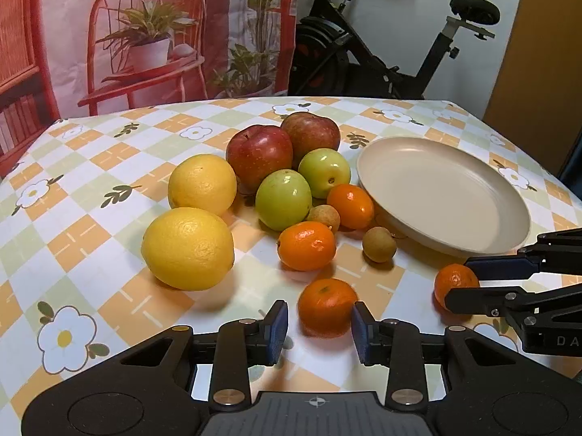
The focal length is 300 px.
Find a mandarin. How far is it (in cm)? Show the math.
Location: (324, 303)
Endpoints: (317, 336), (334, 278)
Size in pixels = sqrt((334 - 317)^2 + (336 - 278)^2) = 60 px
Actual size: about 3.3 cm
Depth = focal length * actual size / size in pixels = 300 * 3.3 / 60 = 16.5 cm
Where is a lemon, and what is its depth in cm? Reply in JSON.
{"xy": [187, 245], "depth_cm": 16.9}
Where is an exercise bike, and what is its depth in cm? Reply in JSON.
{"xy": [324, 39], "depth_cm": 116.9}
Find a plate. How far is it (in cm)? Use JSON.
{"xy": [444, 198], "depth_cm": 30.7}
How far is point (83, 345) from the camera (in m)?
0.15
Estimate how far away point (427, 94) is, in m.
1.36
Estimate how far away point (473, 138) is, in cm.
46.8
